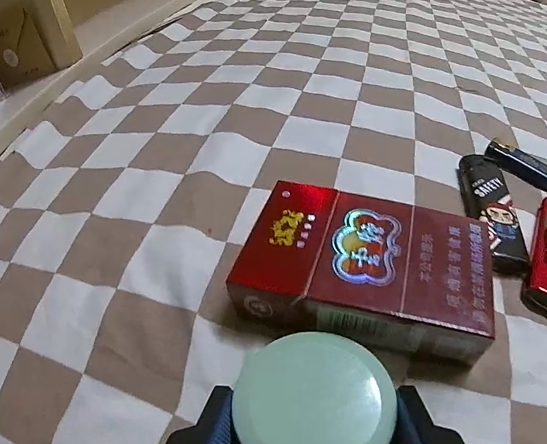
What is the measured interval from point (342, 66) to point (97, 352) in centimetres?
28.3

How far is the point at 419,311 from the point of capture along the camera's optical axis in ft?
0.359

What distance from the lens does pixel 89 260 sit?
16.5cm

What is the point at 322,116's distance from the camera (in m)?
0.242

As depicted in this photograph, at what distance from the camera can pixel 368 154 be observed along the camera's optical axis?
21.0 centimetres

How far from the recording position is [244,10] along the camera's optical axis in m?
0.468

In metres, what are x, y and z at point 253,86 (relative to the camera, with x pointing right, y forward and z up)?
(-0.016, 0.280, 0.103)

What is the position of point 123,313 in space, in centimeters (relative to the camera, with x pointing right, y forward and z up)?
(-5.9, 14.2, -3.4)

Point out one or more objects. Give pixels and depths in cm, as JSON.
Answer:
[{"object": "red cigarette pack", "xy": [359, 269], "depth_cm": 12.3}, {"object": "mint-green round case", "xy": [311, 414], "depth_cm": 9.7}, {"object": "checkered bed sheet", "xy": [125, 218], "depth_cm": 18.2}]

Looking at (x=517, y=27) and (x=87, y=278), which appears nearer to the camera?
(x=87, y=278)

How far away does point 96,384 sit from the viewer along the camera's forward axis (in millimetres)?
121

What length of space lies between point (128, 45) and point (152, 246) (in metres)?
0.331

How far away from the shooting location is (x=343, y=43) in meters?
0.358

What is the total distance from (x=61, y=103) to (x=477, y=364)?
340 millimetres

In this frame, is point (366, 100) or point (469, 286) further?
point (366, 100)

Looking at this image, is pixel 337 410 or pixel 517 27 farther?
pixel 517 27

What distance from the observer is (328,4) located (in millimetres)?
478
